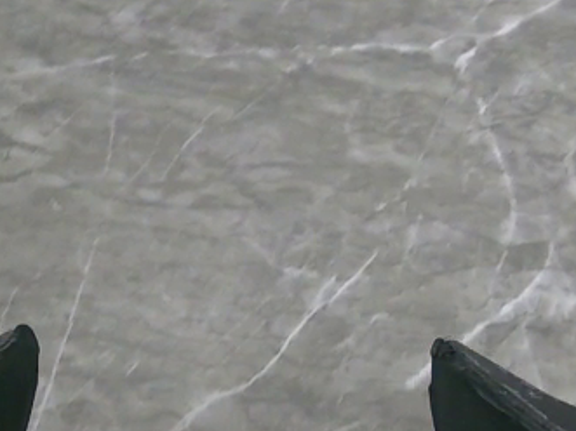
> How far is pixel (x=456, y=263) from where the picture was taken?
It's about 275 millimeters away.
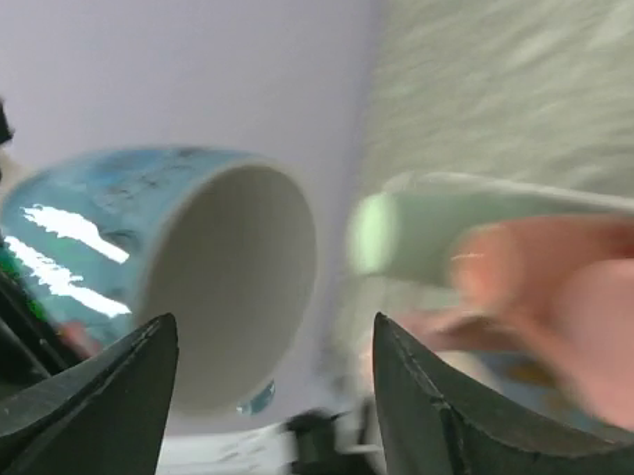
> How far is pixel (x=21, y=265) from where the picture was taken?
It's about 179 millimeters away.
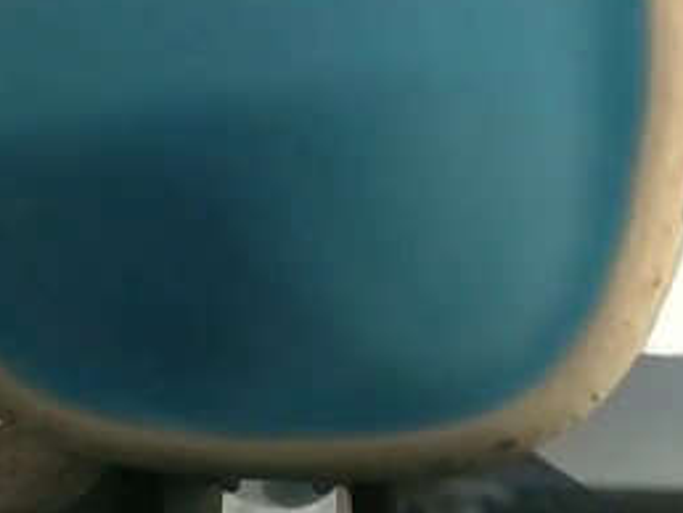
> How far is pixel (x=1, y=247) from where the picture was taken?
It's about 69 millimeters away.
